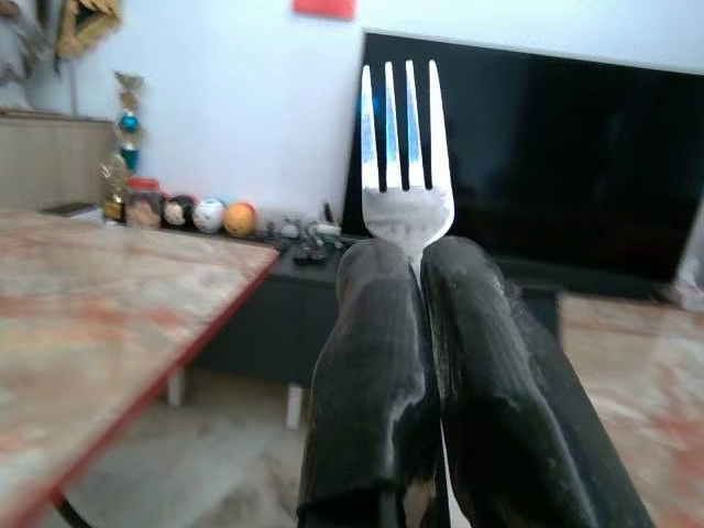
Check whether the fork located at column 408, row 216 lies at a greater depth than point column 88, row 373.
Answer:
no
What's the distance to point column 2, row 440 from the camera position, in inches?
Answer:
12.2 inches
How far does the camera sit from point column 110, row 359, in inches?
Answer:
16.7 inches
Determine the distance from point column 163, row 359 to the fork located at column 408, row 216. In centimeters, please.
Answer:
39.6 centimeters
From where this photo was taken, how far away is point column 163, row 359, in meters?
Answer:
0.435 meters
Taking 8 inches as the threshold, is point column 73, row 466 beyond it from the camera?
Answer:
yes
